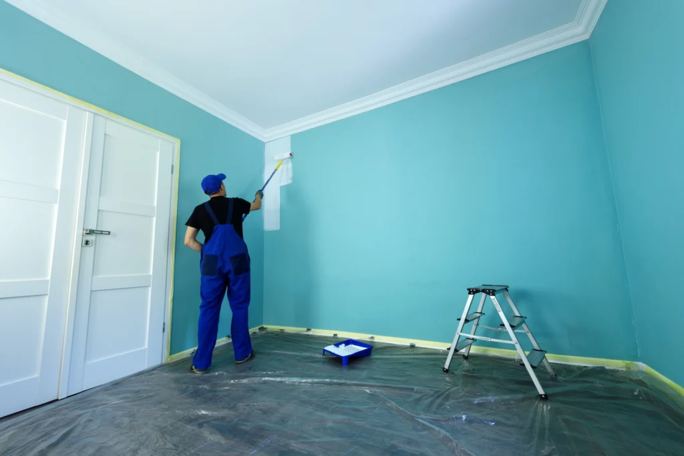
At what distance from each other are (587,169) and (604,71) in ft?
2.26

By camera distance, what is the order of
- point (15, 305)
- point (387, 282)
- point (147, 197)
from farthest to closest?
1. point (387, 282)
2. point (147, 197)
3. point (15, 305)

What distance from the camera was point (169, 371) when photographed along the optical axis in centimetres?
219

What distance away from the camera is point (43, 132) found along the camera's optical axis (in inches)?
73.2

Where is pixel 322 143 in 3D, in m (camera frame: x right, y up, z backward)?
(-0.22, 0.99, -3.37)

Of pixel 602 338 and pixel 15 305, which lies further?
pixel 602 338

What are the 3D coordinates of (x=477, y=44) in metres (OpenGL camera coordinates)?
(1.13, 1.54, -2.41)

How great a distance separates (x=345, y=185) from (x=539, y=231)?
1.84 metres

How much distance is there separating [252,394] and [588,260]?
2495mm

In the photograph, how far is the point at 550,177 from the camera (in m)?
2.25

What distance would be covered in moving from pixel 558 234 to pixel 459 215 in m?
0.72

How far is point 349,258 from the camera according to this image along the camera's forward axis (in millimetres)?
3068

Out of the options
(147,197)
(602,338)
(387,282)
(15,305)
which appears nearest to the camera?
(15,305)

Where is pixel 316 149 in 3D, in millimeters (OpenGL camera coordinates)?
(-305, 927, -3404)

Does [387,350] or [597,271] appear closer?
[597,271]

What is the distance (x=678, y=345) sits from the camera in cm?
155

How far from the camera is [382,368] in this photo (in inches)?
84.5

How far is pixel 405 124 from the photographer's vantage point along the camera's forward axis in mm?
2906

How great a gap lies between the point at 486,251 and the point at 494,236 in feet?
0.47

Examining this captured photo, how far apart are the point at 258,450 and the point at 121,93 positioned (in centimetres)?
270

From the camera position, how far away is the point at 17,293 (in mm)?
1700

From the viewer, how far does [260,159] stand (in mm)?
3691

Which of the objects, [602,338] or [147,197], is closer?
[602,338]
